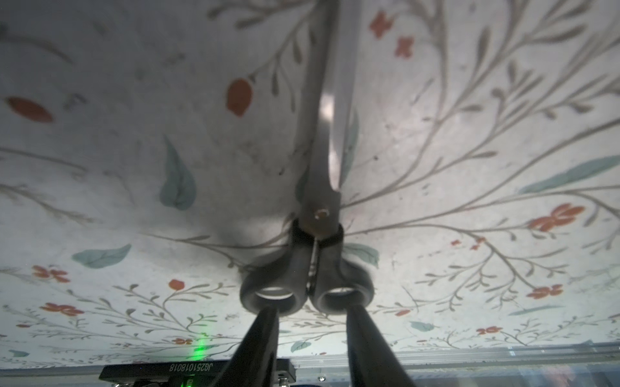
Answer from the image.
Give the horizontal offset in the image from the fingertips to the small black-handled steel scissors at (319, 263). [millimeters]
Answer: right 4 mm
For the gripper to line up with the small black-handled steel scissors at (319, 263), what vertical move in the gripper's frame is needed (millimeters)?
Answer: up 26 mm
